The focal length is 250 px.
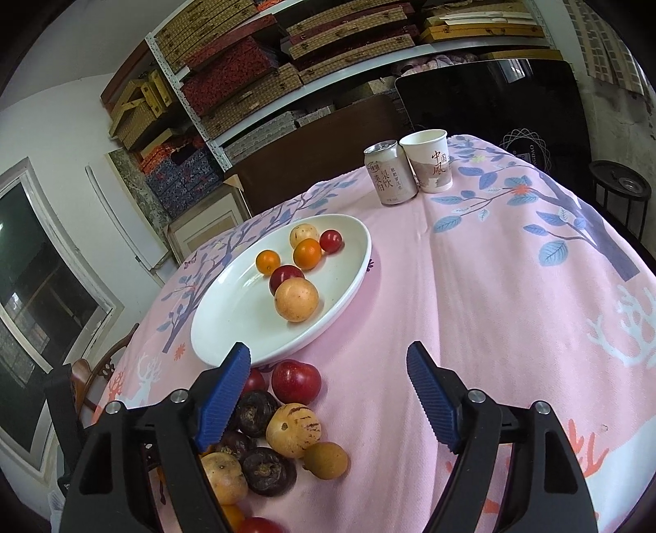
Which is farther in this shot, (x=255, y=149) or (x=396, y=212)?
(x=255, y=149)

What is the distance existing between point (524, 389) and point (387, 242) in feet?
0.749

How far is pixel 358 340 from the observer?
0.709 ft

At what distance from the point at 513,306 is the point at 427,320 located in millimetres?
72

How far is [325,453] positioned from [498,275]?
0.621 feet

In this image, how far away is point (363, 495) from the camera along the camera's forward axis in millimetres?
114

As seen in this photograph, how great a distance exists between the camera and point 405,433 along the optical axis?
0.136m

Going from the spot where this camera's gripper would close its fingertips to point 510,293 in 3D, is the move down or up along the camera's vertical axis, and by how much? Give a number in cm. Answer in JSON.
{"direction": "up", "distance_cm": 2.5}

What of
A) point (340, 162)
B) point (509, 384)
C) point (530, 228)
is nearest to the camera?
point (509, 384)

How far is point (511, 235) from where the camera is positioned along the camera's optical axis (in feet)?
0.647

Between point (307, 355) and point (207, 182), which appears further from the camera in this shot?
point (207, 182)

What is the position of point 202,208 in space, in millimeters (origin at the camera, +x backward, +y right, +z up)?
(-1229, -702, 391)

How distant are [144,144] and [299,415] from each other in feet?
6.091

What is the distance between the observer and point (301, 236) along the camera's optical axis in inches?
13.70

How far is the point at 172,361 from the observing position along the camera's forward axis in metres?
0.323

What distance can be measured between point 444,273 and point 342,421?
0.514 feet

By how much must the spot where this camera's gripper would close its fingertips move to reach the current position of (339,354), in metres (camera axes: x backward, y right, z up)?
(-0.084, 0.008, -0.029)

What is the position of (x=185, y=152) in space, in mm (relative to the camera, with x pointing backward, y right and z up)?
(-1253, -911, 800)

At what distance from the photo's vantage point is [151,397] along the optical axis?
28.1 centimetres

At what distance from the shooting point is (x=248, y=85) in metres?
0.837

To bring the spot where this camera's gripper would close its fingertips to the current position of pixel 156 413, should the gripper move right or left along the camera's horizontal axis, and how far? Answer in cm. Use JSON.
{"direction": "left", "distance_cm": 5.5}

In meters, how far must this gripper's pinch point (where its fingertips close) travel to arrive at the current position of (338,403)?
0.076

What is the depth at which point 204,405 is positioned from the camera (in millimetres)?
67

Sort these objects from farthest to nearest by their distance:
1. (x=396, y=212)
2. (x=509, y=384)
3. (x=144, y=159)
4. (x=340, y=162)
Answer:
(x=144, y=159)
(x=340, y=162)
(x=396, y=212)
(x=509, y=384)

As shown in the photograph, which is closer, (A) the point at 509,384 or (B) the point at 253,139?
(A) the point at 509,384

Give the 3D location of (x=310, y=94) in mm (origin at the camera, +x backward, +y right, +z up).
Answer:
(-949, -88, 868)

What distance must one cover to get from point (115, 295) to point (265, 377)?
1377 mm
